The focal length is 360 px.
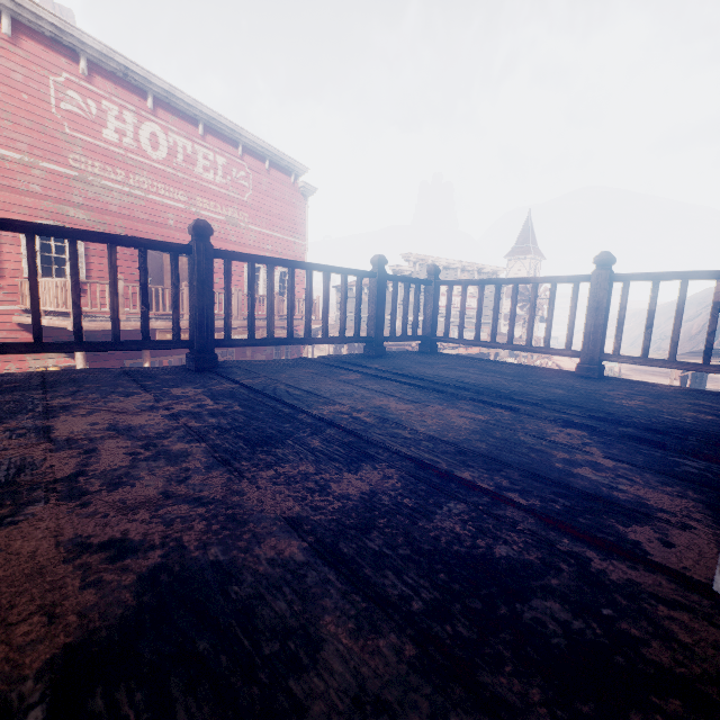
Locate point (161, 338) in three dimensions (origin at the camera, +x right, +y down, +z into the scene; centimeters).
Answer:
(-565, -62, 1025)

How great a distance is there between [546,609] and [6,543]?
105cm

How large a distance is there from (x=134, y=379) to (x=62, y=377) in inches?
16.1

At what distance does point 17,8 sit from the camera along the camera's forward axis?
9148 millimetres

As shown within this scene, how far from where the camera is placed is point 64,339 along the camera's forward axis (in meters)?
10.9

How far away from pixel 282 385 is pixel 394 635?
185 cm

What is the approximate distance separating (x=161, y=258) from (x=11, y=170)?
4.27 metres

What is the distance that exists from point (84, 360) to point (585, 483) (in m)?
11.0

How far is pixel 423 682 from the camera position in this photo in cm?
50

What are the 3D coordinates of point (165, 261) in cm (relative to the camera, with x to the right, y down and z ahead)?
(-937, -475, 1738)

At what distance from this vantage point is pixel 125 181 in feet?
39.2

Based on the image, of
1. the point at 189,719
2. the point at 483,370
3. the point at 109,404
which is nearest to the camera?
the point at 189,719

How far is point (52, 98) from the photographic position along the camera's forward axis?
10.1 meters

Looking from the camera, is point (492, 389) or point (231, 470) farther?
point (492, 389)

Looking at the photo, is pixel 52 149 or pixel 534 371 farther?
pixel 52 149

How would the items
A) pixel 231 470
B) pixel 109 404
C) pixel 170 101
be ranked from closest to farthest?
pixel 231 470 → pixel 109 404 → pixel 170 101

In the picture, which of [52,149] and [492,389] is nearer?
[492,389]

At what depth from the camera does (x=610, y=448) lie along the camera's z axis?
58.9 inches

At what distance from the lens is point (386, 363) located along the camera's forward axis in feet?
11.5

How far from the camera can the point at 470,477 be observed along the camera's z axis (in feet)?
3.70

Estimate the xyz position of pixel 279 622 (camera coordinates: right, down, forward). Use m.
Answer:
(-0.13, 0.42, 0.58)

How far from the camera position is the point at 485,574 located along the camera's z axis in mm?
728

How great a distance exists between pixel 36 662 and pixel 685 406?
3.06 m
